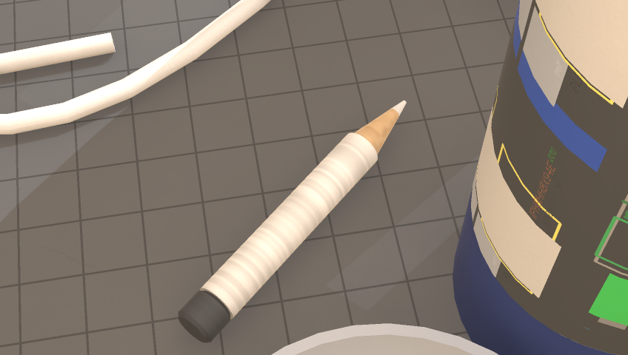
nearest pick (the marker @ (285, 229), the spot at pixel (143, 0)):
The marker @ (285, 229)
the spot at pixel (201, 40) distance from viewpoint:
0.32 m
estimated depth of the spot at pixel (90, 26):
0.33 m
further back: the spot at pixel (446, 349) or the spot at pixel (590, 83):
The spot at pixel (446, 349)
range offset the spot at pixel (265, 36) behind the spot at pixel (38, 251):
0.04 m
